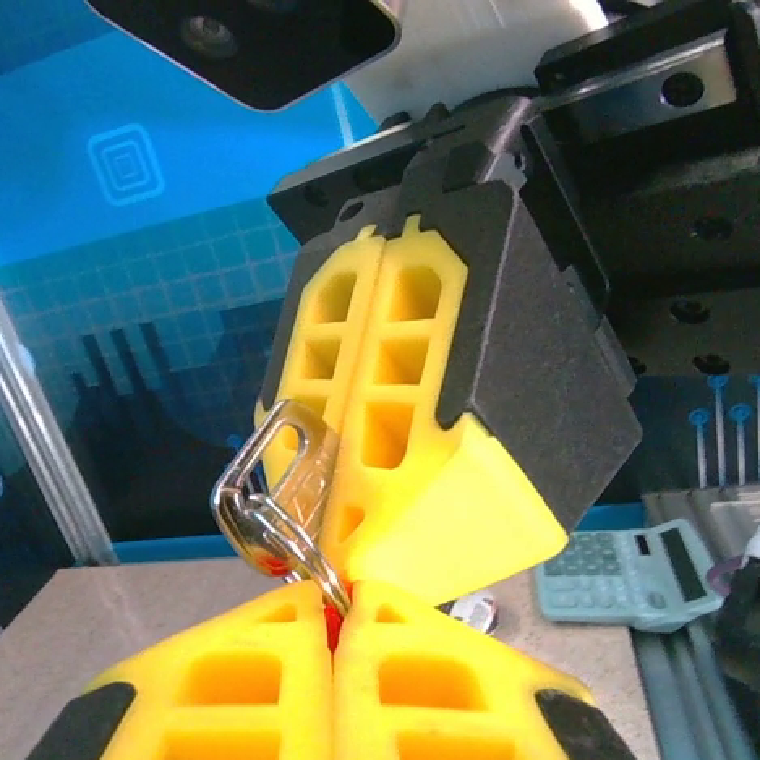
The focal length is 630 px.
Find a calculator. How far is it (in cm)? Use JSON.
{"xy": [639, 579], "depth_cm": 55.3}
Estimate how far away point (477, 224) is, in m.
0.096
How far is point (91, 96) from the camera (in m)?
0.652
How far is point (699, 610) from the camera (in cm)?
51.0
